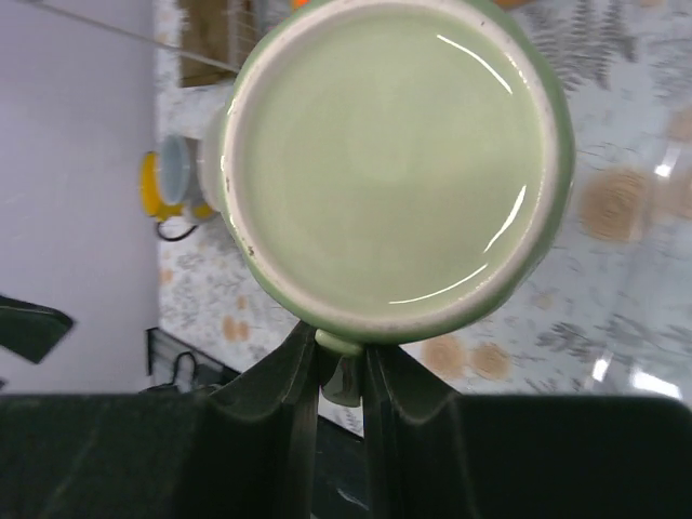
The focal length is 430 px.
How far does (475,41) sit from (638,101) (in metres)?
0.232

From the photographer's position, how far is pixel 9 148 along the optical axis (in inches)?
25.66

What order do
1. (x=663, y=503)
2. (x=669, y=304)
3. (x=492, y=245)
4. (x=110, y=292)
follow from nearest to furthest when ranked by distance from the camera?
(x=663, y=503)
(x=492, y=245)
(x=669, y=304)
(x=110, y=292)

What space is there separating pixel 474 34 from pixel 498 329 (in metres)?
0.273

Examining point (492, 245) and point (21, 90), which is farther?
point (21, 90)

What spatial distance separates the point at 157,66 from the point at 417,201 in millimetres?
820

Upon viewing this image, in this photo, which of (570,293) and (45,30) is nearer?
(570,293)

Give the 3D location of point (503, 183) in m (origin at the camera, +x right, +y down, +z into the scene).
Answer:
(0.030, -0.016, 0.082)

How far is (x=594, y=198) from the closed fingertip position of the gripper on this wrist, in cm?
20.8

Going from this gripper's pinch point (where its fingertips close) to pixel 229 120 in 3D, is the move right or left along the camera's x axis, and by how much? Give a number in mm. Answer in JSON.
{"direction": "left", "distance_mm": 25}

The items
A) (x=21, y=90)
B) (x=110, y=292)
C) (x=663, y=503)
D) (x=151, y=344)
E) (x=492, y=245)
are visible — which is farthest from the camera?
(x=151, y=344)

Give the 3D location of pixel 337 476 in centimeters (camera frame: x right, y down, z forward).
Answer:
(-0.9, 23.0, 45.9)

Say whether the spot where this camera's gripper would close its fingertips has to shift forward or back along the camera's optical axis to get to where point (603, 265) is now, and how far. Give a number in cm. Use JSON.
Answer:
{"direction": "forward", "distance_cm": 11.8}

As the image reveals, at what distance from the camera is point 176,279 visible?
73.3 centimetres

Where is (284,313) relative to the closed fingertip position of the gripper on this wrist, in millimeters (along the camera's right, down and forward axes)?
(-73, 40, 363)

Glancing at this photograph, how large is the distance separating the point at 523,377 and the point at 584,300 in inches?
2.85

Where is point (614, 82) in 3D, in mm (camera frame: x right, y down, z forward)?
(164, -111, 257)

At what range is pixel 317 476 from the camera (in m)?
0.484

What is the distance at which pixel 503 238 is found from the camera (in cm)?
8.3

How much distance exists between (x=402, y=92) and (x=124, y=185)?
0.810 metres

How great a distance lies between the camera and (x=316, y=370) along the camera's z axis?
0.105 m

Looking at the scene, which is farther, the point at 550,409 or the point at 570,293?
the point at 570,293

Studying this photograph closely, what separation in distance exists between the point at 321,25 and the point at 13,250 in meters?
0.782

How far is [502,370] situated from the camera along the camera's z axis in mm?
319

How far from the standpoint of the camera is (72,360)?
744 millimetres

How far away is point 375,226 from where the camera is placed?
0.089 metres

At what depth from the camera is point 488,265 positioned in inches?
3.33
